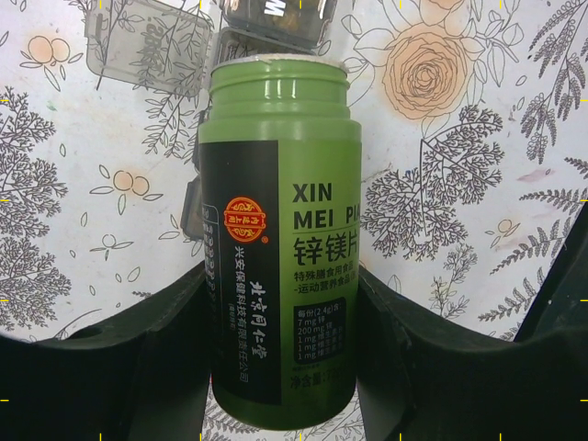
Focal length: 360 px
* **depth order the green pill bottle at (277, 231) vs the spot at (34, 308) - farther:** The spot at (34, 308).
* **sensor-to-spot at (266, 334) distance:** 4 in.
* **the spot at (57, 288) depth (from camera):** 7 in.
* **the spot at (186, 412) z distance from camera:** 4 in.
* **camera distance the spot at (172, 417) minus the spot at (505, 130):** -3 in.
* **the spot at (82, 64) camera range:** 6 in.
